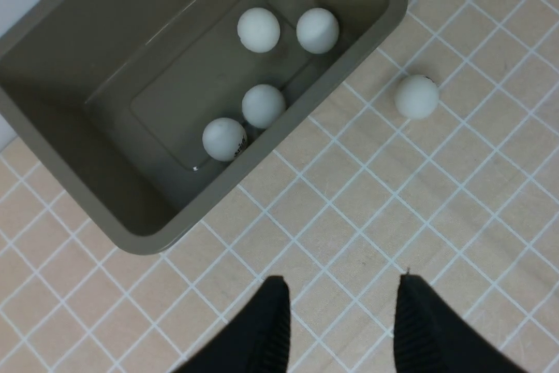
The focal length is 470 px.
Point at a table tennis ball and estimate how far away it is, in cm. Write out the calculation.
Pixel: (259, 30)
Edge pixels: (237, 30), (280, 30)
Size in pixels = 280 − 237 = 43 px
Real size ≈ 4.0 cm
Distance = focal length × real size ÷ size in pixels = 470 × 4.0 ÷ 43 = 43.7 cm
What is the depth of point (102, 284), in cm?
44.3
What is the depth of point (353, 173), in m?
0.446
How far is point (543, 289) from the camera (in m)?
0.418
